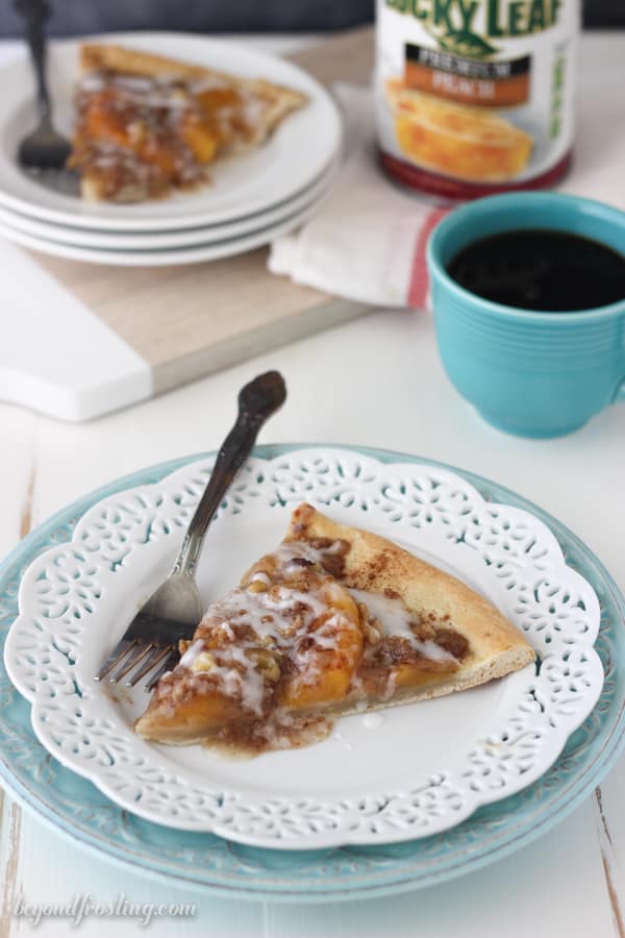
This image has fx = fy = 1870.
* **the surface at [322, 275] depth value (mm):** 825
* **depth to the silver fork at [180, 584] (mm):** 654
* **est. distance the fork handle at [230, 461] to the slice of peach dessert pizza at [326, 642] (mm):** 108
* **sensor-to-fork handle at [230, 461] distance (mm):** 701
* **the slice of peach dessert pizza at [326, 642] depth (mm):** 619
